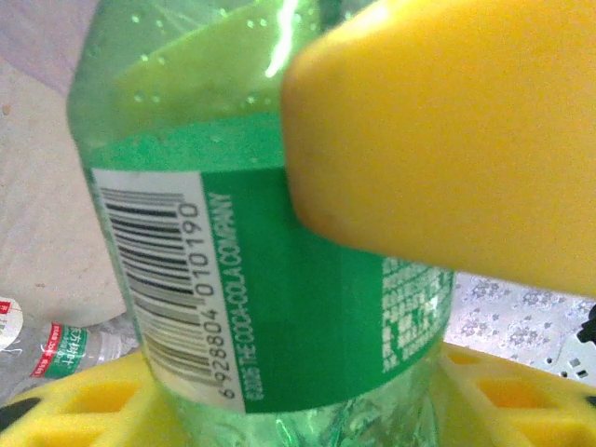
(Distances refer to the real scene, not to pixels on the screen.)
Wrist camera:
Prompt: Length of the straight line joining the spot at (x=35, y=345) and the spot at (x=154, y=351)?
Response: That's roughly 10.7 in.

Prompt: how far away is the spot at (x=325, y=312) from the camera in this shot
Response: Looks like 2.1 in.

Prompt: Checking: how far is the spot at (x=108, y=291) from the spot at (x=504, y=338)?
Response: Roughly 27.3 in in a straight line.

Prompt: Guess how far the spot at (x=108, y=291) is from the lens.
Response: The spot at (x=108, y=291) sits about 11.5 in away.

